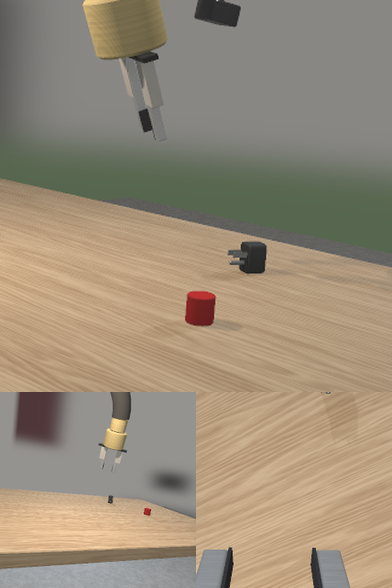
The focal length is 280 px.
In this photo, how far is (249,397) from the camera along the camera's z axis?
275mm

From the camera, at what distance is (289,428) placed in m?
0.278

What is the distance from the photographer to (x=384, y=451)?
27.7cm

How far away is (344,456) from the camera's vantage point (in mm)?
280
